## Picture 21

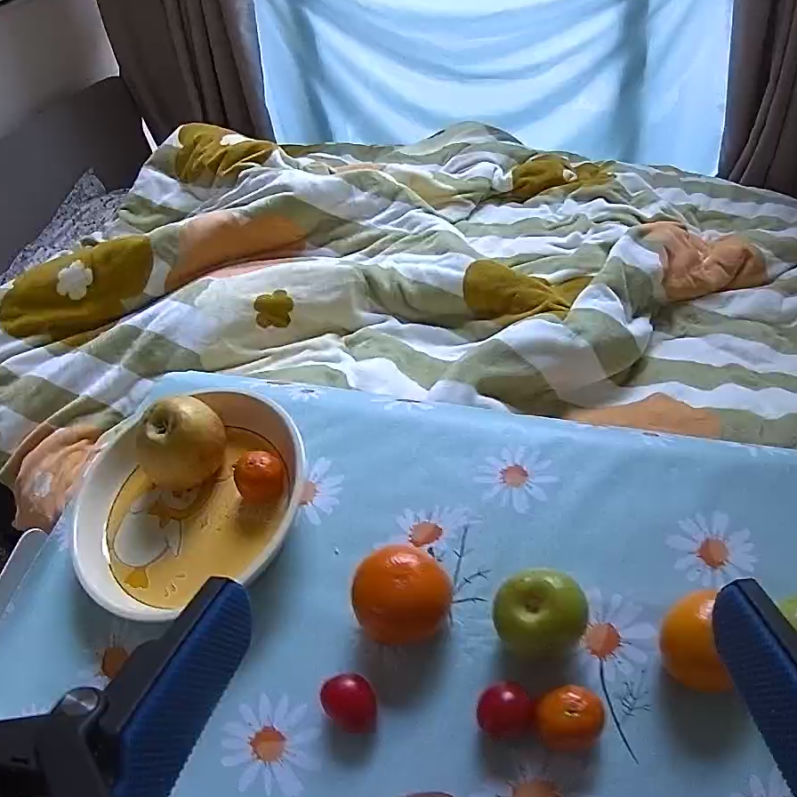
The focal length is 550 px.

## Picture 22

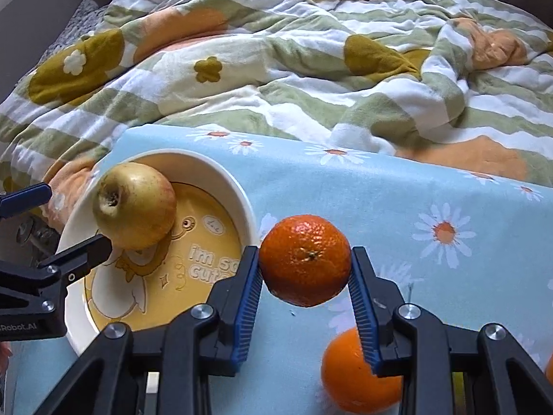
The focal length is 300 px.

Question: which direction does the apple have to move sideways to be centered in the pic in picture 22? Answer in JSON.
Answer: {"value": "right"}

